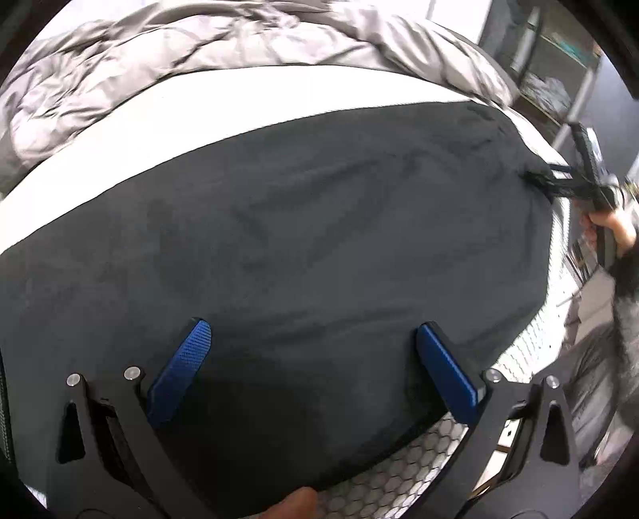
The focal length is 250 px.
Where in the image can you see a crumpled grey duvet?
(208, 44)

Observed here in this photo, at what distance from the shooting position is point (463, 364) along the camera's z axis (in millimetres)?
73

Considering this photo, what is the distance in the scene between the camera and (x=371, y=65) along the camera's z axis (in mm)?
516

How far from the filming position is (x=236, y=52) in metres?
0.443

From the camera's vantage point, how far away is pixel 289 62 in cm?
46.7

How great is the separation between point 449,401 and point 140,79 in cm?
72.7

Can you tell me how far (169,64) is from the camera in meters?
0.394

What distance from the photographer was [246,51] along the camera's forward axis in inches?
17.45

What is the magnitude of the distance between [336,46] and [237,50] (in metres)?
0.257

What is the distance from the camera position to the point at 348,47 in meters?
0.485

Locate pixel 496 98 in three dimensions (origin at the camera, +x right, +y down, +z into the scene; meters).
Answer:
(0.522, -0.437, 0.443)

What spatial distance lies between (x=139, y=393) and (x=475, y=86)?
31.73 inches

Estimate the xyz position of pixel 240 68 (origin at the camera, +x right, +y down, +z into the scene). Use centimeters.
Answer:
(-17.7, -44.5, 45.4)

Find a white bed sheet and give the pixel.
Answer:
(167,116)

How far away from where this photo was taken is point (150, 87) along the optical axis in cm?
41.0
